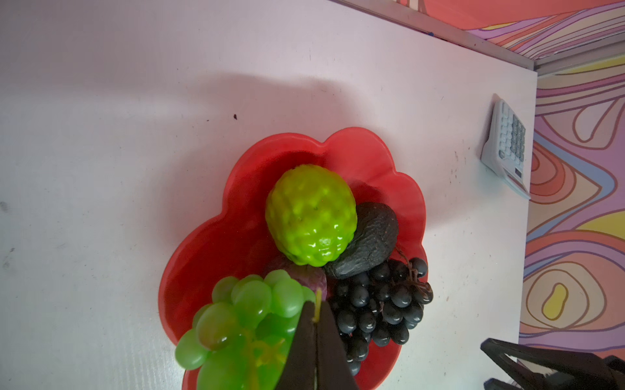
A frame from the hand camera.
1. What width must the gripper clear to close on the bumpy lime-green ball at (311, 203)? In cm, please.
About 6.8 cm
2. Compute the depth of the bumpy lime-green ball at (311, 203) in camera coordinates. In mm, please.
About 153 mm
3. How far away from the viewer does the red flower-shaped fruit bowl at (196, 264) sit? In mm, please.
About 146 mm
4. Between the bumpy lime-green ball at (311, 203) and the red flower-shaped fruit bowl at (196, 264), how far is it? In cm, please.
About 8.6 cm
